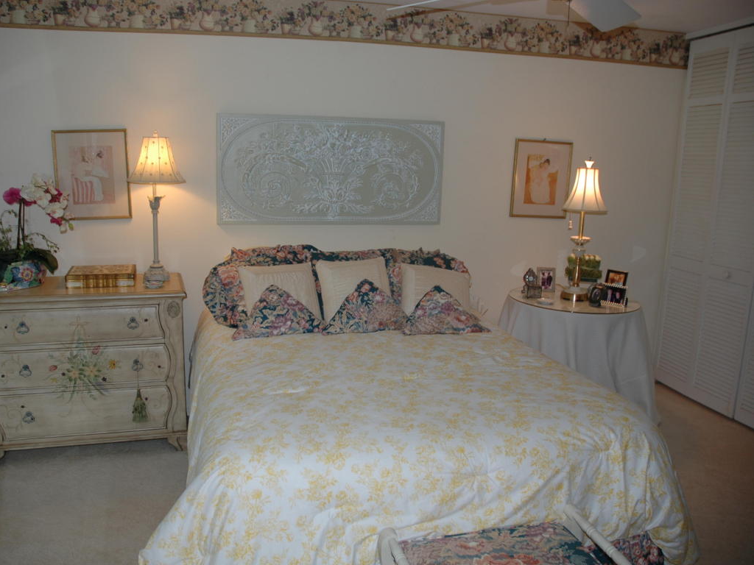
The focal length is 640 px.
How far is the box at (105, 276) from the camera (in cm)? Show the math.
Edges: (64, 277), (136, 275)
Real size ≈ 37.9 cm
Size in pixels = √((136 - 64)² + (277 - 275)²) = 72 px
Distance = focal length · real size / size in pixels = 640 · 37.9 / 72 = 336.9 cm
